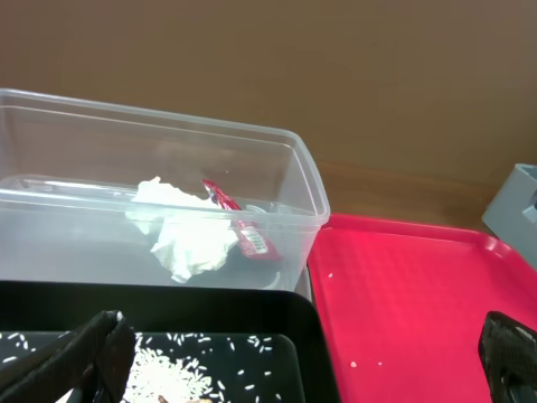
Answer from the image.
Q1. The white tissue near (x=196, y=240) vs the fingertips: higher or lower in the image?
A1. higher

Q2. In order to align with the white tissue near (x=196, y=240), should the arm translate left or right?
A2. left

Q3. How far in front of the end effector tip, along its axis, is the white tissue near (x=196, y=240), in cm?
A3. 16.3

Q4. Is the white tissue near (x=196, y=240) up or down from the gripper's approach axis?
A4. down

